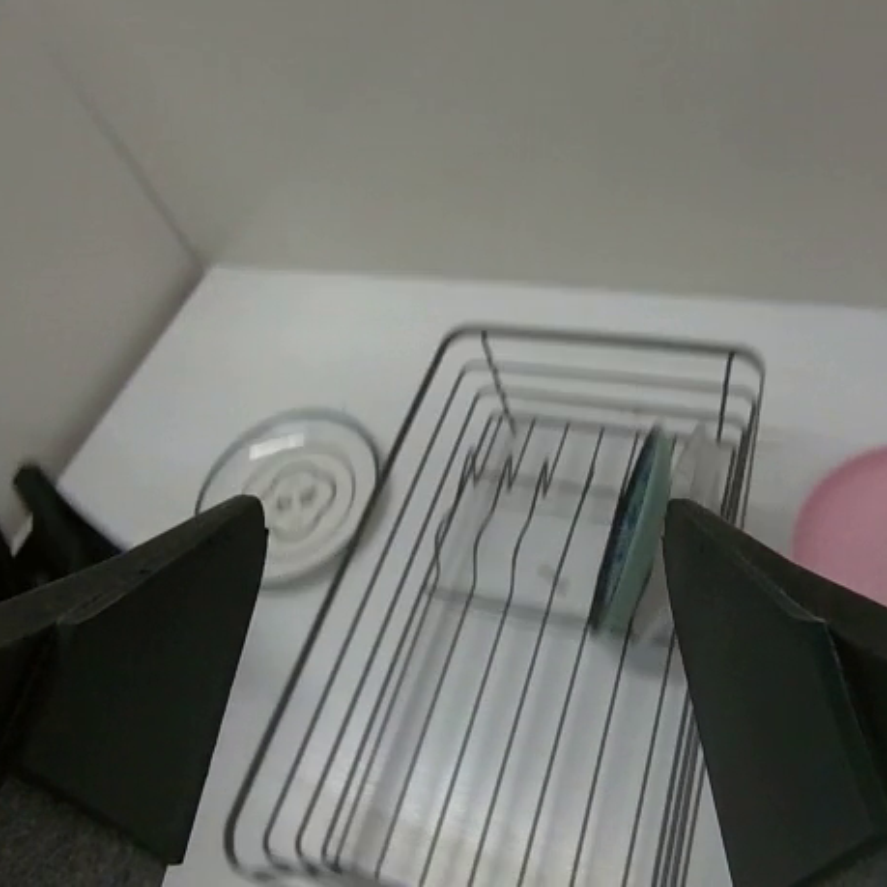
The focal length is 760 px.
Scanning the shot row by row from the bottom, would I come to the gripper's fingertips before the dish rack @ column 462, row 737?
no
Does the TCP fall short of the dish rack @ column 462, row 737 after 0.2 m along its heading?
no
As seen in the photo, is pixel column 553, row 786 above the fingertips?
no
